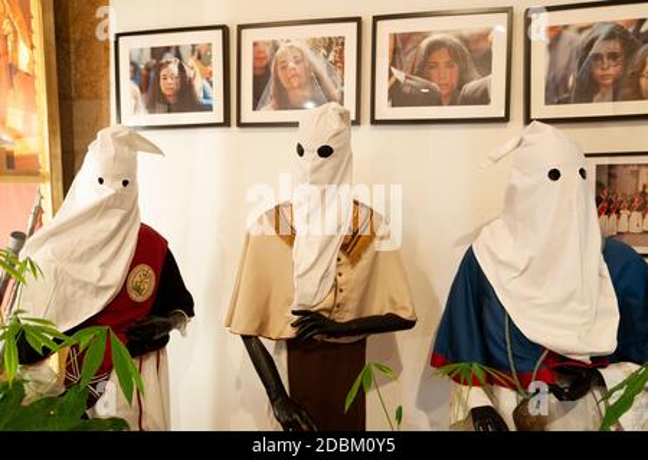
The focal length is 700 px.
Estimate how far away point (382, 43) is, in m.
2.371
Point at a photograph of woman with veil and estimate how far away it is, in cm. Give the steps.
Position in the image: (303, 75)
Endpoints: (254, 108), (343, 46)
Size in pixels = sqrt((343 - 254)**2 + (108 - 46)**2) = 108 px
True size ~ 37.5 cm
Depth = focal length * true size / size in pixels = 700 * 37.5 / 108 = 243.1 cm
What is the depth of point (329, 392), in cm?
255.2
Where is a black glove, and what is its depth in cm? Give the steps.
Position in the image: (346, 328)
Endpoints: (291, 325), (415, 323)
Size in pixels = sqrt((415 - 291)**2 + (325 - 323)**2) = 124 px
True size ~ 43.1 cm
Depth = focal length * true size / size in pixels = 700 * 43.1 / 124 = 243.3 cm
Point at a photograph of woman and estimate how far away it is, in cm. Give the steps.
Position in the image: (441, 69)
Endpoints: (390, 75), (491, 62)
Size in pixels = sqrt((491 - 390)**2 + (75 - 62)**2) = 102 px
True size ~ 34.1 cm
Depth = focal length * true size / size in pixels = 700 * 34.1 / 102 = 234.0 cm
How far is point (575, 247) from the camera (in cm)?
226.0
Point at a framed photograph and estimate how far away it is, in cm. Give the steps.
Position in the image: (441, 67)
Endpoints: (372, 78), (510, 55)
Size in pixels = sqrt((510 - 372)**2 + (78 - 55)**2) = 140 px
True size ~ 47.1 cm
Depth = focal length * true size / size in pixels = 700 * 47.1 / 140 = 235.5 cm
